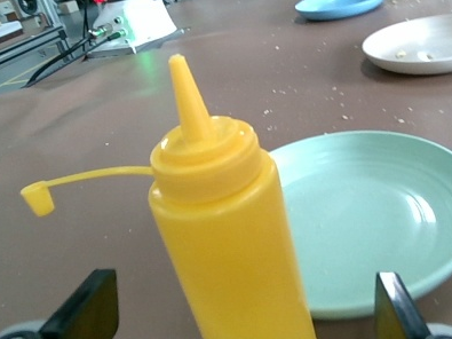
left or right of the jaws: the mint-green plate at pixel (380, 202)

right

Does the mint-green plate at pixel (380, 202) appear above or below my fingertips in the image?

above

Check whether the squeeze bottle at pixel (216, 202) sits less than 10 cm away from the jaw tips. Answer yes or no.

yes

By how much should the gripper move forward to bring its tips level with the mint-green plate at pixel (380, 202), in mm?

~172 mm

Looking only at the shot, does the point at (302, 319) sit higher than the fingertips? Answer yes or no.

no

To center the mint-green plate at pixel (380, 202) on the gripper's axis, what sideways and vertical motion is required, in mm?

right by 89 mm, down by 22 mm

